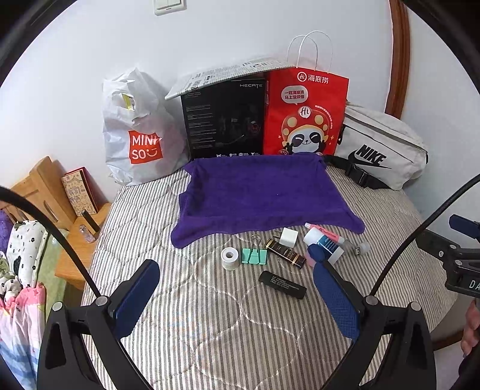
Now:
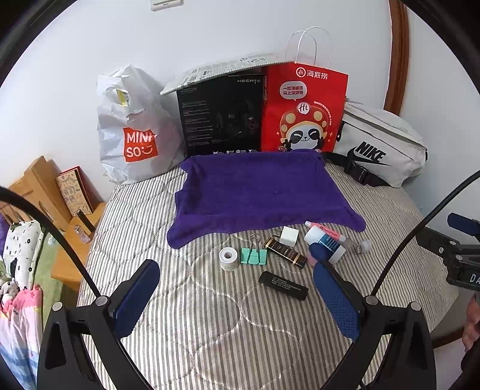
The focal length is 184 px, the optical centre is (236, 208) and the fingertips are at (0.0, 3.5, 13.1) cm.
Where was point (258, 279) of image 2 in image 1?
[258, 278]
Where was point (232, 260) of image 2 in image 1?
[233, 259]
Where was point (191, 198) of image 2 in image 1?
[194, 199]
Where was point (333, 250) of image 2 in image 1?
[331, 251]
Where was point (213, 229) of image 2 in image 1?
[216, 230]
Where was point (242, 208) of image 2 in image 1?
[244, 210]
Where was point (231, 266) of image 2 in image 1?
[232, 265]
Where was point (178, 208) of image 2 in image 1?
[182, 209]
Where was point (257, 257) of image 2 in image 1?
[258, 257]
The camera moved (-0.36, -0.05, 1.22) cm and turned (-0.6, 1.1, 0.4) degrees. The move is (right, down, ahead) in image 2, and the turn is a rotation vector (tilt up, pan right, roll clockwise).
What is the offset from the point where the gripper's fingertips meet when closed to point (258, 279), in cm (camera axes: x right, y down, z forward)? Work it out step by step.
In image 1: (258, 278)
Lens distortion: small
With the camera's turn undone = (258, 278) rotated by (0.6, -1.1, -0.4) degrees = (255, 276)
Disparity in x = 255 - 258 = -3 px, too small to triangulate
Depth by eye ≈ 26.9 cm
Right of the camera ≈ 3.3 cm
Down from the camera ≈ 11.1 cm
From the fingertips = (right, down, depth) - fingertips = (3.3, 11.1, 26.9) - (0.0, 3.5, 13.1) = (3.3, 7.6, 13.8) cm
Between the fingers? no
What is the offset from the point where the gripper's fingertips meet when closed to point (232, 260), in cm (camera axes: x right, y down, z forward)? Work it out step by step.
In image 1: (233, 259)
Lens distortion: small
With the camera's turn undone = (233, 259) rotated by (0.6, -1.1, -0.4) degrees = (230, 257)
Disparity in y = 257 - 260 = -3 px, too small to triangulate
Depth by eye ≈ 27.2 cm
Right of the camera ≈ -0.7 cm
Down from the camera ≈ 7.9 cm
From the fingertips = (right, down, depth) - fingertips = (-0.7, 7.9, 27.2) - (0.0, 3.5, 13.1) = (-0.7, 4.4, 14.1) cm
Between the fingers? no
